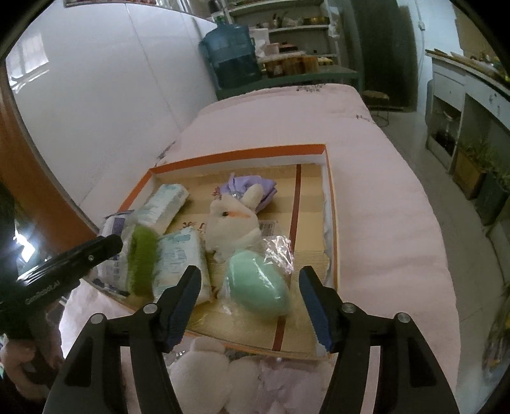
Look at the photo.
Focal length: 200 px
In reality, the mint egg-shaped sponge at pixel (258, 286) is 36 mm wide.
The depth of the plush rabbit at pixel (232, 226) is 161 mm.
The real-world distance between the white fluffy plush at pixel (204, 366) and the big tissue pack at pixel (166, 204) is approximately 194 mm.
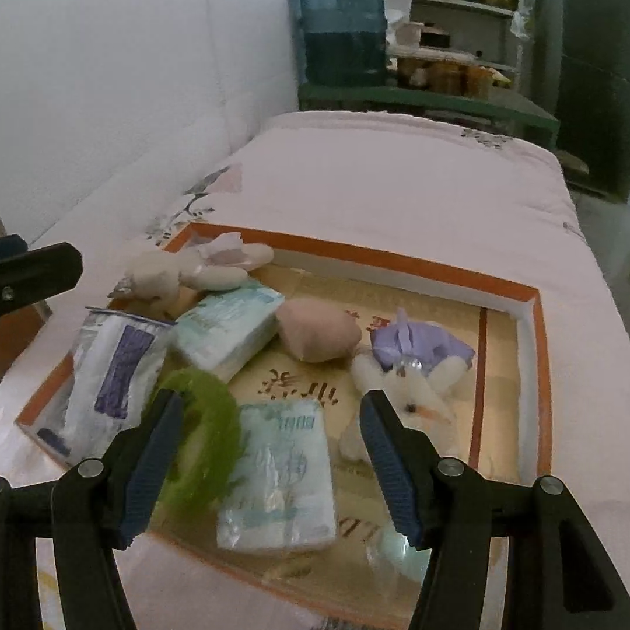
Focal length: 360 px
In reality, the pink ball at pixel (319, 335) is 48 mm wide.
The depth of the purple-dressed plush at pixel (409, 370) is 168 mm.
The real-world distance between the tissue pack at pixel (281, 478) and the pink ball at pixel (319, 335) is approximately 87 mm.
